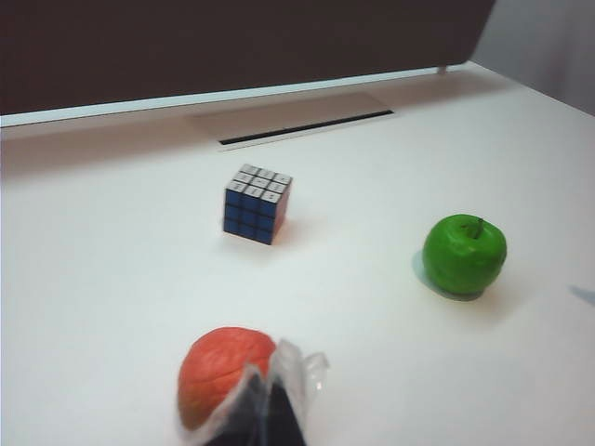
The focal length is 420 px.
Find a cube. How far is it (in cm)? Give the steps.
Pixel: (257, 192)
Edges: (245, 237), (265, 169)
Apparent span = √((265 - 245)² + (237 - 169)²) = 71 px
True span ≈ 7.9 cm
Depth = focal length × true span / apparent span = 420 × 7.9 / 71 = 46.7 cm
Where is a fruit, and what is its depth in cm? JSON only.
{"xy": [211, 369], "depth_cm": 25.6}
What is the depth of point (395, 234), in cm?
51.5
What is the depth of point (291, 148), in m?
0.645
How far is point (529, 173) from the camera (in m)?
0.708
